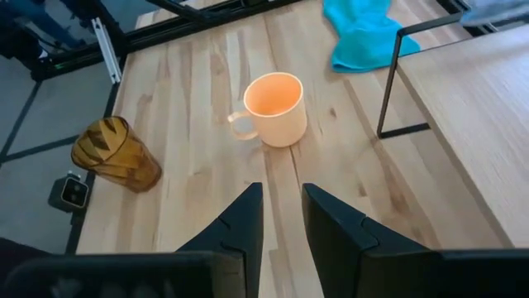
[INFO] the cup seen at (274, 103) real width: 0.108 m
